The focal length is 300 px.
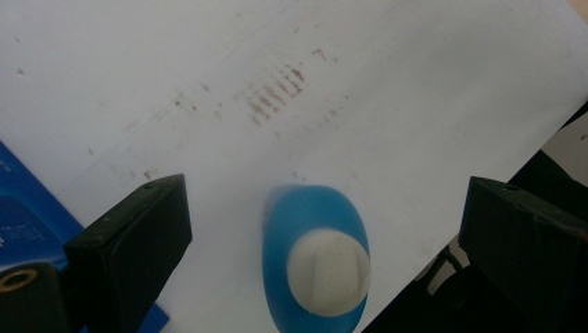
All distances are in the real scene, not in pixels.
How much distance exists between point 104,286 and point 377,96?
1.014ft

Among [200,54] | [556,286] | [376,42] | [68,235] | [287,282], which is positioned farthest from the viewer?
[376,42]

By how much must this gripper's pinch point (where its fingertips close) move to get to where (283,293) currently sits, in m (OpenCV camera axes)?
(-0.014, 0.047, 0.016)

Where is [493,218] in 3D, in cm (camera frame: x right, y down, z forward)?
(5.3, 1.4, 8.0)

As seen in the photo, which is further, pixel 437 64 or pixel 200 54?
pixel 437 64

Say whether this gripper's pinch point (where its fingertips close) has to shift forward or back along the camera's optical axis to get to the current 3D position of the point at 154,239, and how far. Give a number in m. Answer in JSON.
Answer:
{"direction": "back", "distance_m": 0.037}

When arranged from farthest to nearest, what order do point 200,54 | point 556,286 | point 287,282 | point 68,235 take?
point 200,54 → point 68,235 → point 287,282 → point 556,286

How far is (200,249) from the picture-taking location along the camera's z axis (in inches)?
11.48

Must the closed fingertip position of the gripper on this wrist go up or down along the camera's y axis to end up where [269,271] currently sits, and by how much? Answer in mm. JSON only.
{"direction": "down", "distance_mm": 39}

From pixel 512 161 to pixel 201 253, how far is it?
349 millimetres

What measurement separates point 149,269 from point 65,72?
30.9cm

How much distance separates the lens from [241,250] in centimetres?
29.6

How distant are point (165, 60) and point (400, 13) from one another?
25.6cm

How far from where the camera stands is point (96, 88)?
29.2 cm

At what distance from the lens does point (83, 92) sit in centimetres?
29.0

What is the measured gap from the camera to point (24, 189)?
0.25 m

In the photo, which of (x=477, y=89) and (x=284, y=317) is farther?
(x=477, y=89)

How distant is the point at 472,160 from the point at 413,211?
0.291 feet

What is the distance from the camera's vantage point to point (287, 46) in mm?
316

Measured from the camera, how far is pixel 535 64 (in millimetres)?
345

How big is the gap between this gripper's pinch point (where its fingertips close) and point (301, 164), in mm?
195

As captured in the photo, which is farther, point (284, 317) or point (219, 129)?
point (219, 129)

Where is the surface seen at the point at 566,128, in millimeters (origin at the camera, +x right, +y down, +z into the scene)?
(378, -54, 415)

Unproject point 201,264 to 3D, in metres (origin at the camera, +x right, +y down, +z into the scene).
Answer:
(-0.090, 0.094, 0.291)

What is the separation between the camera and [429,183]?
323 mm

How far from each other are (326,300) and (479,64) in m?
0.34

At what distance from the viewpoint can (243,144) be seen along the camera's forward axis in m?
0.30
